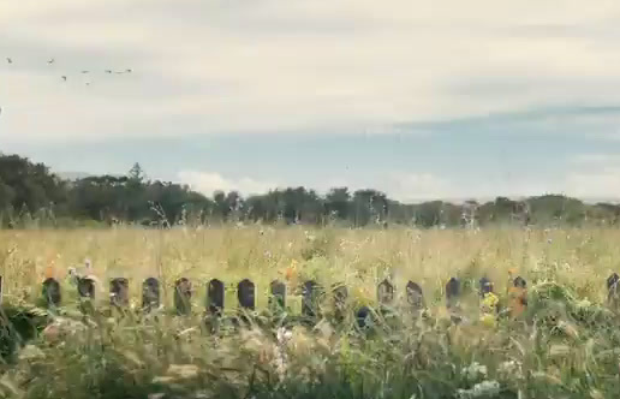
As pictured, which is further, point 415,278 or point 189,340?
point 415,278

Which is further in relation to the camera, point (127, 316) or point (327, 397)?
point (127, 316)

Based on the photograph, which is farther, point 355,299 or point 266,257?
point 266,257

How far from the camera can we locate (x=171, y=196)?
45.8 ft

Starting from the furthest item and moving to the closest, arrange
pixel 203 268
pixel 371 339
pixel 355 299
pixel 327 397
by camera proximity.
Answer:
1. pixel 203 268
2. pixel 355 299
3. pixel 371 339
4. pixel 327 397

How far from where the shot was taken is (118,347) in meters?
5.16

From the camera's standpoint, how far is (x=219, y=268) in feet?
31.8

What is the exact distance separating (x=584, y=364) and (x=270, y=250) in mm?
5569

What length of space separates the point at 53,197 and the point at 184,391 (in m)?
13.1

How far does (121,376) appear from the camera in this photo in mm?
4911

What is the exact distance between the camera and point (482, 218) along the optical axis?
11048 millimetres

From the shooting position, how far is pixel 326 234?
35.7ft

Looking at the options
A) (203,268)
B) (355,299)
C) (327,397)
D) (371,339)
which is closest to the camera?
(327,397)

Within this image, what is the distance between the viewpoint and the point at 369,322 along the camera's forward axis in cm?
582

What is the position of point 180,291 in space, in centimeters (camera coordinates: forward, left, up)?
(720, 78, -56)

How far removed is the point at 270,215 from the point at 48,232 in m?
2.34

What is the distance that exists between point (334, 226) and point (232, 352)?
20.7ft

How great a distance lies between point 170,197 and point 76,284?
6.24m

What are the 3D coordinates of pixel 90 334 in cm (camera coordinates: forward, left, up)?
(531, 97, -60)

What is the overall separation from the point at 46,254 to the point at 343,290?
3.07 metres

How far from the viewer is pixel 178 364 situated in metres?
4.95

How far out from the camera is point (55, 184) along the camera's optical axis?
18449mm

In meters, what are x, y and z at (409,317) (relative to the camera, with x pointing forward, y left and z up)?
(5.47, -0.47, -0.55)
